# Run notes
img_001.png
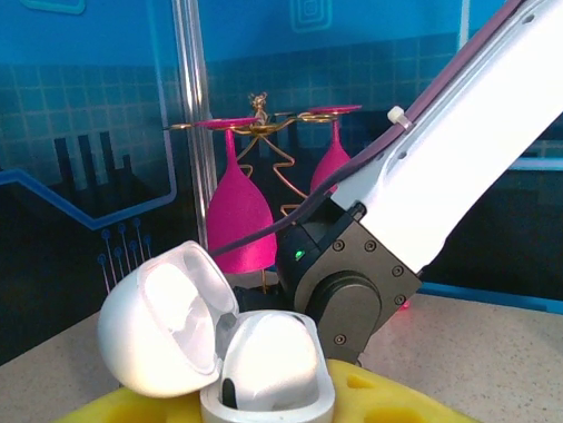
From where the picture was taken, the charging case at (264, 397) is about 0.065 m away.
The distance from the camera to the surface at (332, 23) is 0.747 m.
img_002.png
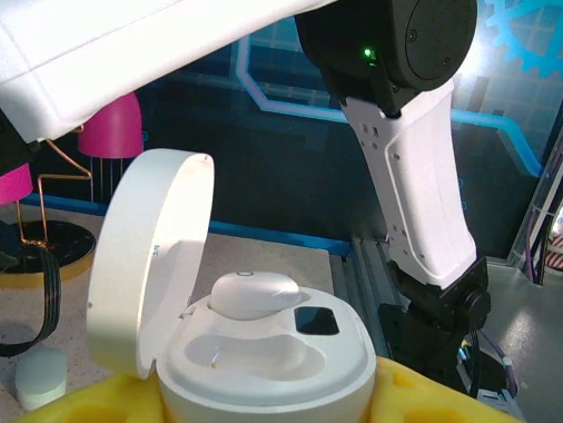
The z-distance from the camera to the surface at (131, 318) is 0.059 m.
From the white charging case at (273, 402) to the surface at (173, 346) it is 0.021 m.
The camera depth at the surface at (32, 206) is 0.704 m.
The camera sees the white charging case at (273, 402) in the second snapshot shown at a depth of 0.061 m.
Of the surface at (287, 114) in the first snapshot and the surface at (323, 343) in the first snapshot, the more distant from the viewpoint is the surface at (287, 114) in the first snapshot.
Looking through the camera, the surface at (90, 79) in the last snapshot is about 0.174 m away.
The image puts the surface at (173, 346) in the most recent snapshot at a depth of 0.072 m.
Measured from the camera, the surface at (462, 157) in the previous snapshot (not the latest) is 0.233 m away.
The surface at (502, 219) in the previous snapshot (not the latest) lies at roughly 0.699 m from the camera.
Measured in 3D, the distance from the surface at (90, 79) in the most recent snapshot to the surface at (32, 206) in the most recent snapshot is 0.630 m.
